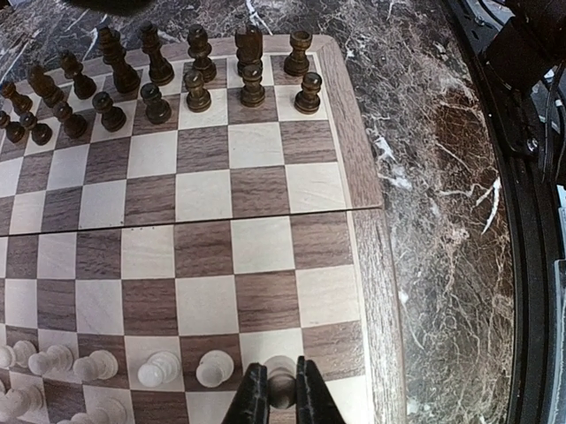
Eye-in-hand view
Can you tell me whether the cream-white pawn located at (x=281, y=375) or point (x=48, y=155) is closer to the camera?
cream-white pawn located at (x=281, y=375)
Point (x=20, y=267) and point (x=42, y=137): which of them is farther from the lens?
point (x=42, y=137)
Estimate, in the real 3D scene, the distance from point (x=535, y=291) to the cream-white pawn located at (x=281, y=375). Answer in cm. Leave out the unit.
23.0
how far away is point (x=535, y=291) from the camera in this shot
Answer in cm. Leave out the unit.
17.7
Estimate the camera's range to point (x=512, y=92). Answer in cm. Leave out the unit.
21.8
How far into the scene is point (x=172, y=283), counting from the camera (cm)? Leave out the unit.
14.6
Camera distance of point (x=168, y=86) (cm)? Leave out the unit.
18.4
